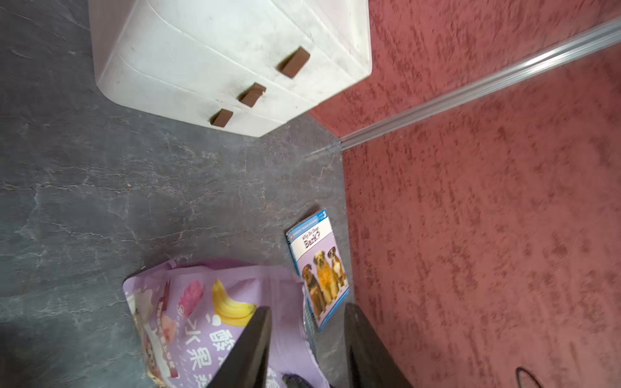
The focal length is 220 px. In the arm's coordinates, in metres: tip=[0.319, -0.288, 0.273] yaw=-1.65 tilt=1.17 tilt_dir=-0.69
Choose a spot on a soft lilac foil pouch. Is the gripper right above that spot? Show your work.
Soft lilac foil pouch: pixel (188, 334)
Where the gripper would land: (116, 299)
Offset right in the picture ≈ 0.020 m
Offset up in the picture ≈ -0.023 m
Picture right, in the arm's axes = (cos(yaw), sin(yaw)) = (cos(-1.65), sin(-1.65)) = (-0.079, -0.997)
Picture up, in the arm's axes = (-sin(yaw), cos(yaw)) = (0.997, -0.079)
Move = offset right * picture right + offset up * picture up = 0.020 * (-0.079, -0.997) + (-0.023) * (0.997, -0.079) = (-0.025, -0.018) m
New position = tip + move = (0.319, -0.288) + (-0.025, -0.018) = (0.294, -0.306) m
Length of the move = sqrt((-0.025)^2 + (-0.018)^2) = 0.031 m
Lined up (within 0.02 m)? 0.031 >= 0.02, so no
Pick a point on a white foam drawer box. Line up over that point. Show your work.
White foam drawer box: pixel (186, 58)
Where the gripper would land: (116, 299)
Offset right in the picture ≈ -0.031 m, after correcting for the viewing angle (in raw pixels, the point is right of the landing spot)
Offset up in the picture ≈ 0.218 m
Picture right, in the arm's axes = (cos(yaw), sin(yaw)) = (cos(-1.65), sin(-1.65)) = (-0.079, -0.997)
Picture up, in the arm's axes = (-sin(yaw), cos(yaw)) = (0.997, -0.079)
Move = offset right * picture right + offset up * picture up = -0.031 * (-0.079, -0.997) + 0.218 * (0.997, -0.079) = (0.220, 0.014) m
New position = tip + move = (0.319, -0.288) + (0.220, 0.014) = (0.539, -0.274) m
Length of the move = sqrt(0.220^2 + 0.014^2) = 0.220 m
Lined up before moving (within 0.02 m)? 0.220 >= 0.02, so no
